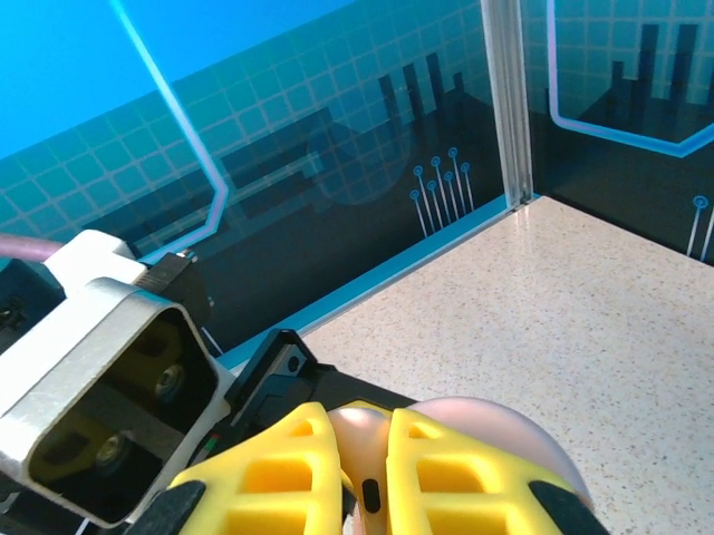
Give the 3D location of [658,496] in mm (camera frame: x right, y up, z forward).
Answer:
(281, -210, 404)

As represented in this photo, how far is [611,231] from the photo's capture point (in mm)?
686

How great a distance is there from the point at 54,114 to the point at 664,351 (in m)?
0.771

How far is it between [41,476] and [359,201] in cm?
67.9

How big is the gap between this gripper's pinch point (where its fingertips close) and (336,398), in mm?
43

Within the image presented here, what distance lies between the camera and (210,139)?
59.5 centimetres

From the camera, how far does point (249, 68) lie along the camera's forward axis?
1.884 feet

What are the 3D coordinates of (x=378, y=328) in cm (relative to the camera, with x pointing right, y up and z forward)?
(3.1, -8.7, 68.0)

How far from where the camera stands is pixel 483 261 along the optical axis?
0.725 metres

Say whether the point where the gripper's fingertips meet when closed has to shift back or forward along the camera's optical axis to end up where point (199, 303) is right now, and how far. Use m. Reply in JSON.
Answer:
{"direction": "forward", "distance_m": 0.029}

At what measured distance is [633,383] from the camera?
49.1 centimetres

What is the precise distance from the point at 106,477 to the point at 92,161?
565mm

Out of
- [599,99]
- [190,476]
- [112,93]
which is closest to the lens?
[190,476]

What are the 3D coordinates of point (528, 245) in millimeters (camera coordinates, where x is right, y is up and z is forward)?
(280, 44, 721)

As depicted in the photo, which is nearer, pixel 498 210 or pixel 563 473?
pixel 563 473

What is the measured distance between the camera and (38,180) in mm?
532

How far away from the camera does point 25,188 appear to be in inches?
20.91

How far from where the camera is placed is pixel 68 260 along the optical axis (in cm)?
12.0

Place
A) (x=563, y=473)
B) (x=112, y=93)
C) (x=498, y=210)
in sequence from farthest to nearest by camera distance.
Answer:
(x=498, y=210)
(x=112, y=93)
(x=563, y=473)

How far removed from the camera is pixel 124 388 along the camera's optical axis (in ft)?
0.304

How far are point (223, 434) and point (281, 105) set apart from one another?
0.560m

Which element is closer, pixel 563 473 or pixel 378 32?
pixel 563 473

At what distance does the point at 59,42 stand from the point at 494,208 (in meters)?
0.706

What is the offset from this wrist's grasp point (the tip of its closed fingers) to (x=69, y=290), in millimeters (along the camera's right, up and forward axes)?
(-77, 30, 20)

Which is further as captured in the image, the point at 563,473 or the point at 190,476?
the point at 563,473

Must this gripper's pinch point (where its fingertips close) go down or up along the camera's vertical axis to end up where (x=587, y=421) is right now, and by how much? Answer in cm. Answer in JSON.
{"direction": "down", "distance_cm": 13.0}

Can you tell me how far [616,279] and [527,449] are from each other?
617 millimetres
